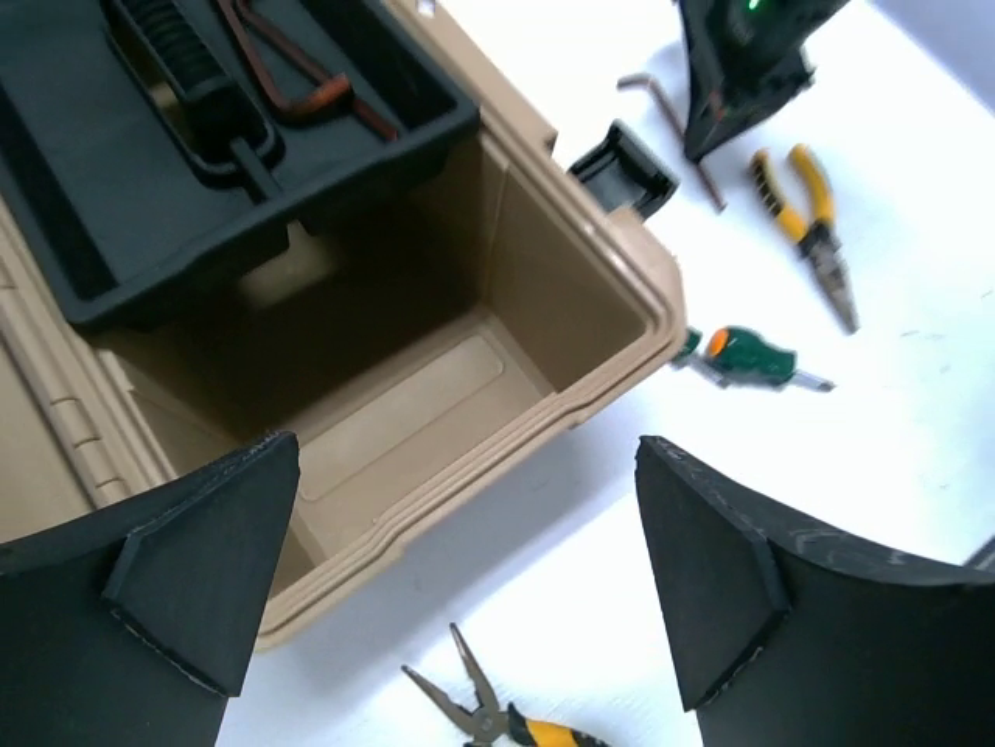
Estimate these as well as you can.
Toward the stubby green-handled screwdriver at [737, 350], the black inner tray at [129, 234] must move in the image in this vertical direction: down.
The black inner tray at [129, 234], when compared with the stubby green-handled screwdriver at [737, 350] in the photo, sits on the left.
